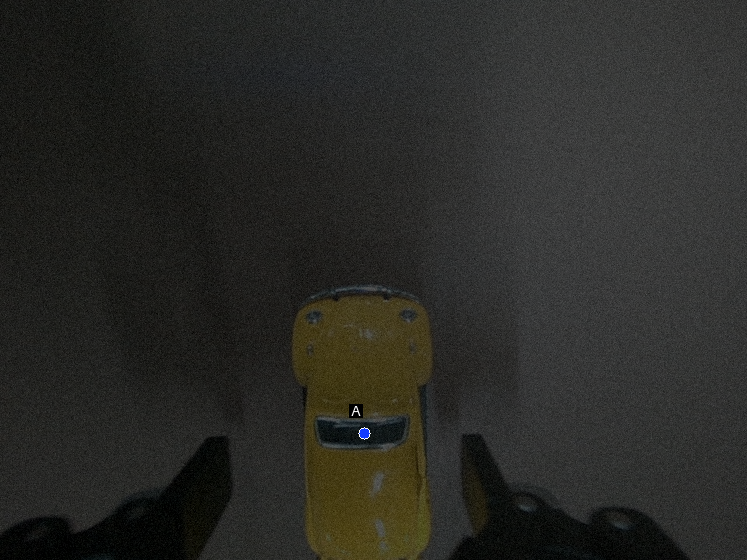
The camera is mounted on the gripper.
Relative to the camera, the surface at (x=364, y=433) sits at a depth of one hundred twenty-four millimetres.
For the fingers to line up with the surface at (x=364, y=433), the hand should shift seven millimetres right.
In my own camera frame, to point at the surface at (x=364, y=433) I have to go up.
